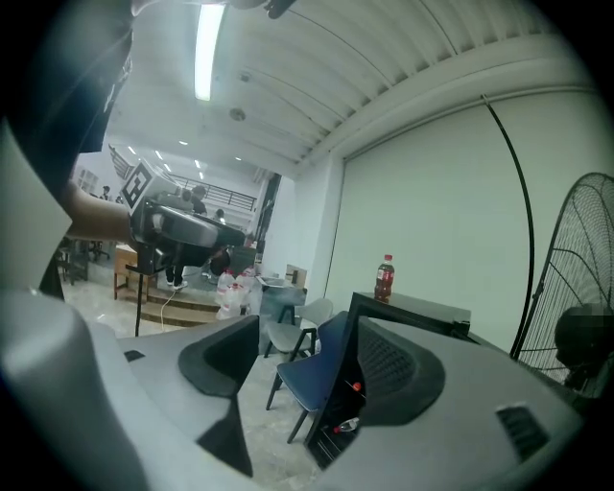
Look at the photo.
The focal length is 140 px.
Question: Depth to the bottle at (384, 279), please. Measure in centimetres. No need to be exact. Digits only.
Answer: 47

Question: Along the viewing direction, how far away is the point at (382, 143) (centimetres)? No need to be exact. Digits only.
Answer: 128

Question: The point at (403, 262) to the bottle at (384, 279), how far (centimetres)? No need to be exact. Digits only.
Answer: 67

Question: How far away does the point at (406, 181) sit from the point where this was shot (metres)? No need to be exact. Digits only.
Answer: 1.03

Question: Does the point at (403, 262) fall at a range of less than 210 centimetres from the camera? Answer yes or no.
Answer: yes

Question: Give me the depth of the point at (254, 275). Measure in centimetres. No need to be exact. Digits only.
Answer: 239

